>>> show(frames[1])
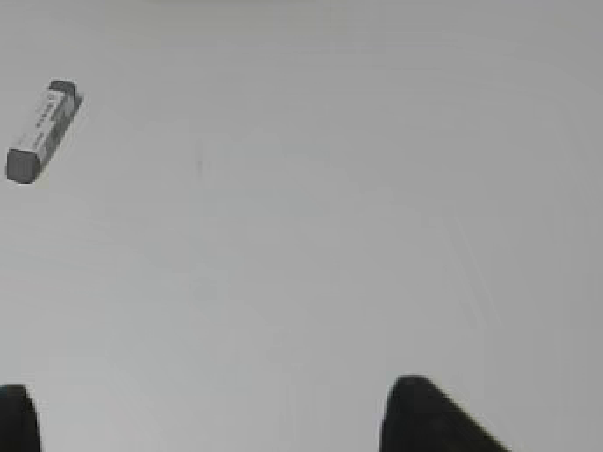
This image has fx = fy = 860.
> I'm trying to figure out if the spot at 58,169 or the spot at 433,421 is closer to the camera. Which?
The spot at 433,421
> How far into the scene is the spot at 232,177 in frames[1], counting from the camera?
0.431 metres
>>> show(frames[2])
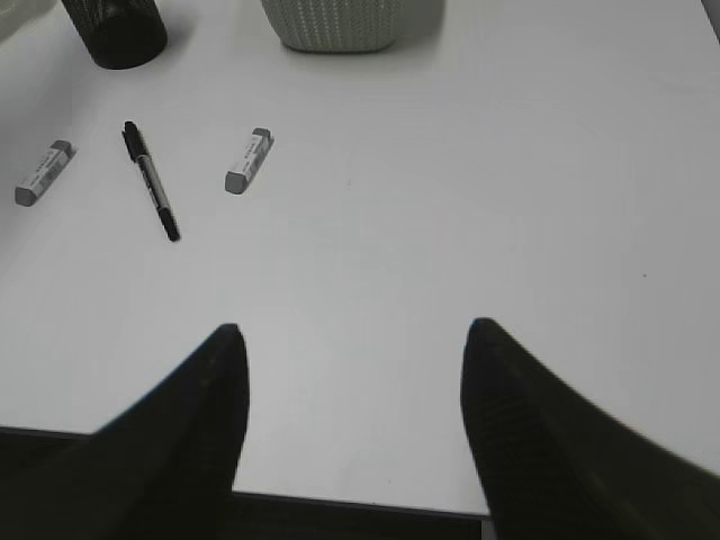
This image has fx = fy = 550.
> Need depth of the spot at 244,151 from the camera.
0.452 metres
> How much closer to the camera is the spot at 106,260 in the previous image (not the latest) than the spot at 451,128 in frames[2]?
0.063 metres
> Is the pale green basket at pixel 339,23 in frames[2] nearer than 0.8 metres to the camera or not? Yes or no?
Yes
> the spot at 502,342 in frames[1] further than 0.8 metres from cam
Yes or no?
No
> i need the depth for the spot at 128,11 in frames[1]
0.507 metres
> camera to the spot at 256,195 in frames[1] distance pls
0.424 metres
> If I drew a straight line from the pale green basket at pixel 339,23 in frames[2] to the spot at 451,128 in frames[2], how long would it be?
0.140 metres
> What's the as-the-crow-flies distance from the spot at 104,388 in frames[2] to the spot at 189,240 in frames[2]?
0.119 metres
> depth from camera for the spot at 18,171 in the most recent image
0.469 metres
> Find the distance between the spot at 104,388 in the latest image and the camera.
0.353 metres
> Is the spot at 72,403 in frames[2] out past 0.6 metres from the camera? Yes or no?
No
